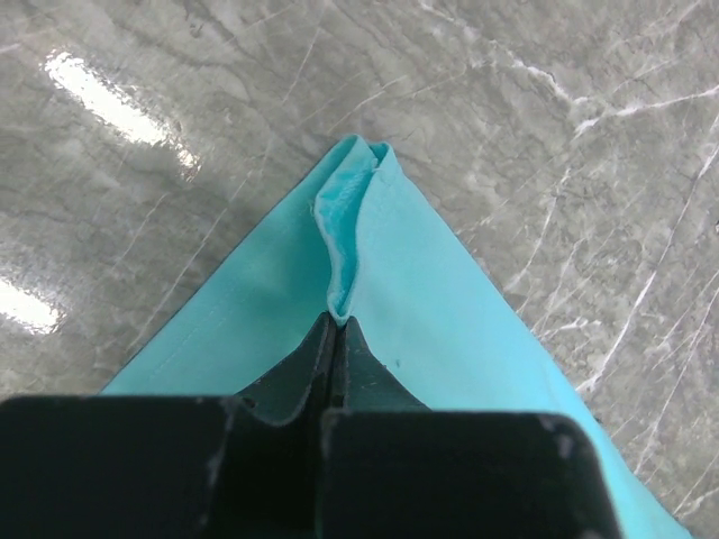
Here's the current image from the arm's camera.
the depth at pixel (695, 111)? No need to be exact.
31 centimeters
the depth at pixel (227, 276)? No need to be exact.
19 centimeters
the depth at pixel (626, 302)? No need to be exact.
32 centimeters
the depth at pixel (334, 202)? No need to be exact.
20 centimeters
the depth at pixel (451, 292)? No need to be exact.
24 centimeters
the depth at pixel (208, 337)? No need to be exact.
19 centimeters
